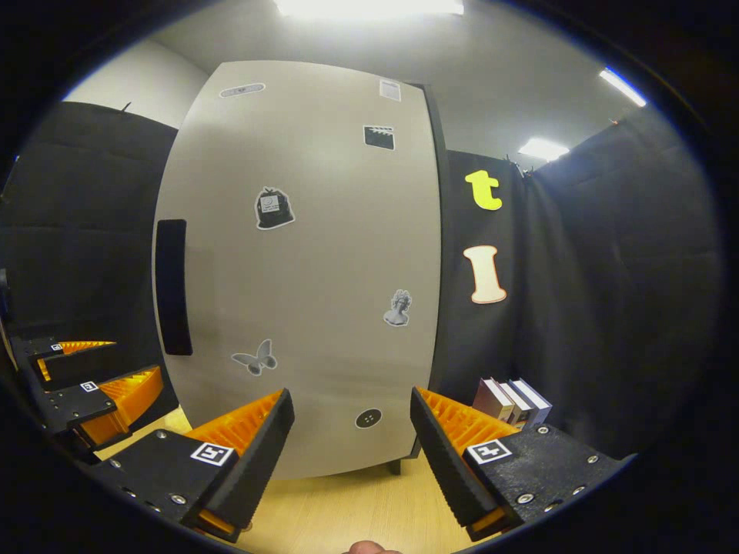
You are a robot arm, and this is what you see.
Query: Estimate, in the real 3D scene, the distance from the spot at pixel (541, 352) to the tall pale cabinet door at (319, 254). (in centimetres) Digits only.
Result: 99.5
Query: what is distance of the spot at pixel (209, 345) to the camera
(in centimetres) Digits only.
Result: 20.1
